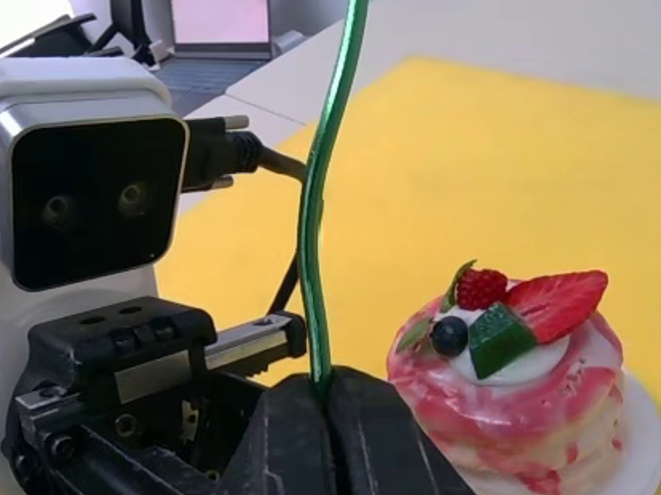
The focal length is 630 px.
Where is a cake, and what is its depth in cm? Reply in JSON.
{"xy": [508, 368], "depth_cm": 22.0}
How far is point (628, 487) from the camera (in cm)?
23.7
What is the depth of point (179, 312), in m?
0.153
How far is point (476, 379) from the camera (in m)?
0.224
